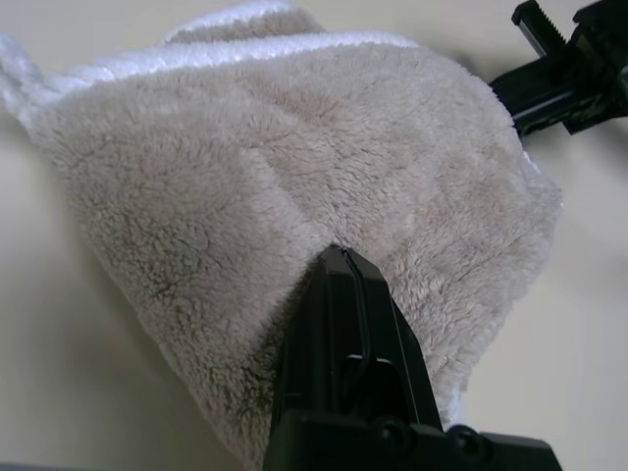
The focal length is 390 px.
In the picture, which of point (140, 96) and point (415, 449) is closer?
point (415, 449)

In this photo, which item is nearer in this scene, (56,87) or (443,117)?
(56,87)

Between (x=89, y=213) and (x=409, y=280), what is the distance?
0.431ft

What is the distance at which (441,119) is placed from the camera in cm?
21.6

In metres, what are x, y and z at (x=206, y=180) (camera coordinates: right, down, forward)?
(-0.043, -0.023, 0.156)

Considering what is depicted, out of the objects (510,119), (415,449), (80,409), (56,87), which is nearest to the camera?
(415,449)

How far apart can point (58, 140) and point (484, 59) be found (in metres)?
0.25

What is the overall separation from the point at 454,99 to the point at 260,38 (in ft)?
0.38

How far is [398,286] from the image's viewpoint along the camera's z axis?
0.17 metres

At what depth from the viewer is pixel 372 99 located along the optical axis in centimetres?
20.1

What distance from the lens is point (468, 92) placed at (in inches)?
9.09

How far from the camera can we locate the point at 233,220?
152mm

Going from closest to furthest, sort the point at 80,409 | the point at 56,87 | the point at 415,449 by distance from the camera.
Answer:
the point at 415,449
the point at 80,409
the point at 56,87

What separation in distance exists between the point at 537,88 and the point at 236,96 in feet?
0.53

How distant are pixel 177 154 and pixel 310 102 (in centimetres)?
6.9

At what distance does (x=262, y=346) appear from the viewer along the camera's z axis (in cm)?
13.6

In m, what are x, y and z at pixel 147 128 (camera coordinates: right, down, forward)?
(-0.069, -0.045, 0.160)

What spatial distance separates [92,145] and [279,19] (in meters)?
0.13

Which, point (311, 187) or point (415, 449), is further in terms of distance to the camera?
point (311, 187)

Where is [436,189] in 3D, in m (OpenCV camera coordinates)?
(0.063, -0.024, 0.198)

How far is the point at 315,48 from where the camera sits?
0.696 ft

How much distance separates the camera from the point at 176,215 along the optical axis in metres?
0.15

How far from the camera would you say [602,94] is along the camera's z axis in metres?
0.20
